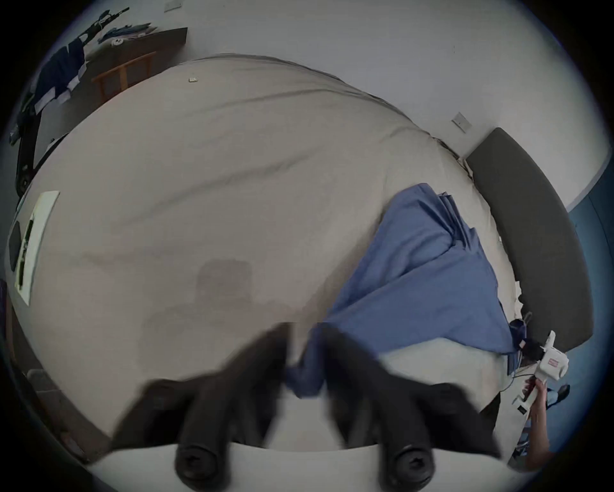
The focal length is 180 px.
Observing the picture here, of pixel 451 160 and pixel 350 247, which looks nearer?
pixel 350 247

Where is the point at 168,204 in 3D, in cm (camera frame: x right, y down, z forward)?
(-16.7, -5.1, 17.3)

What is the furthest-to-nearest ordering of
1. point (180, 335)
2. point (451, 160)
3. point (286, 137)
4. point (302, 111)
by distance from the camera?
point (451, 160) → point (302, 111) → point (286, 137) → point (180, 335)

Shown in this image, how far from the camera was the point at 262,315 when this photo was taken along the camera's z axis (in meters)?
0.162

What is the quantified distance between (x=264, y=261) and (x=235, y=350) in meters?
0.094

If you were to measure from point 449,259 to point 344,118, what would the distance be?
0.457 metres

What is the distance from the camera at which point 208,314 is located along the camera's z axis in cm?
14.6

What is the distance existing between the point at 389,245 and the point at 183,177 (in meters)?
0.303

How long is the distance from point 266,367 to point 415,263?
0.256 m

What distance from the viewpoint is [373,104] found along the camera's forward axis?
2.280ft

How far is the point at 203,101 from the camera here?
290 millimetres

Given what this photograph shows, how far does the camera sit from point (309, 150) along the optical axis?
0.977ft

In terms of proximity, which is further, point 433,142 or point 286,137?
point 433,142

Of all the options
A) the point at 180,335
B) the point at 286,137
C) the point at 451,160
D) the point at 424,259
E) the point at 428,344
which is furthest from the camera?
the point at 451,160

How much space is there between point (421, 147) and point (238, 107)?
0.733 m

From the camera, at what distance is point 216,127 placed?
0.257 m

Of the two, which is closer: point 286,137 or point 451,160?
point 286,137

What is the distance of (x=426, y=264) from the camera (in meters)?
0.243

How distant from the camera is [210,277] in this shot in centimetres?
16.0

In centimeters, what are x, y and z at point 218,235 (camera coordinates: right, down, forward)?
(-9.6, -1.2, 18.1)

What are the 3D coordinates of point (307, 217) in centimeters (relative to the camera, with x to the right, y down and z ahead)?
(0.0, -3.7, 22.8)

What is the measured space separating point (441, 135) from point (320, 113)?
121.0 cm

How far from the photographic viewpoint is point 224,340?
0.461 ft
